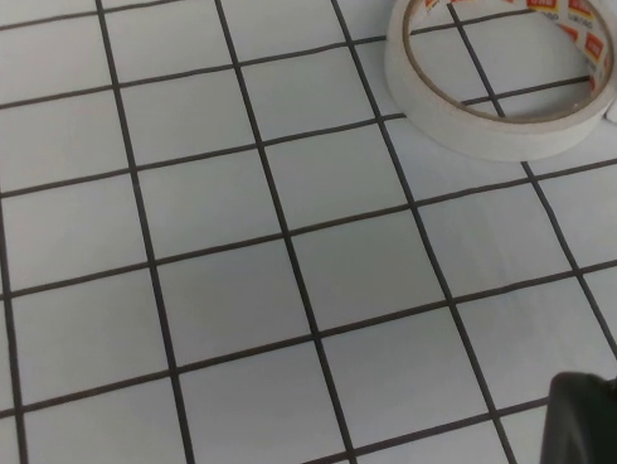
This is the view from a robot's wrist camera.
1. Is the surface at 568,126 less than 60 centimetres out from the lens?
yes
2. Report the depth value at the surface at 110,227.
30.0 centimetres
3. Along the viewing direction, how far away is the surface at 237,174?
31.7 centimetres
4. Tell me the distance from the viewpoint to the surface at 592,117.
32.3 centimetres
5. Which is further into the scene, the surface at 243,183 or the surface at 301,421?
the surface at 243,183
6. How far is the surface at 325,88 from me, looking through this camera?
34.3 centimetres
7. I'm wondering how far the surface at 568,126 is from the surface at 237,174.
13.9 centimetres
